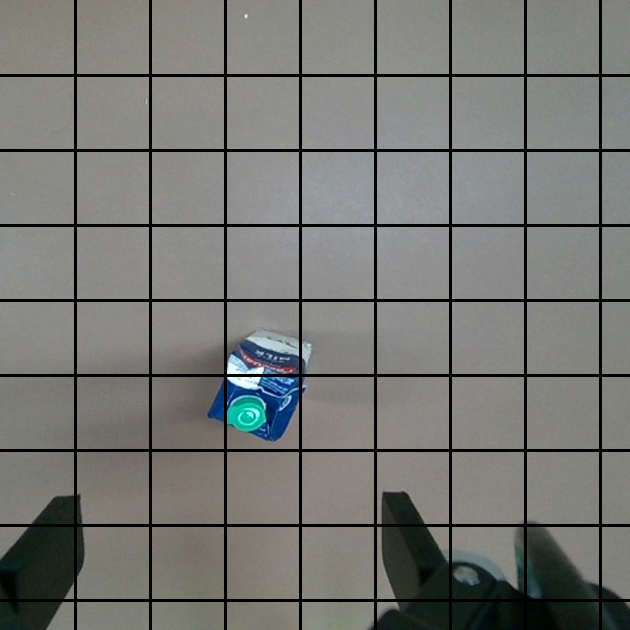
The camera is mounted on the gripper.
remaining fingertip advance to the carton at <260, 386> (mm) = 279
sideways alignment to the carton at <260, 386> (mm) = right 9
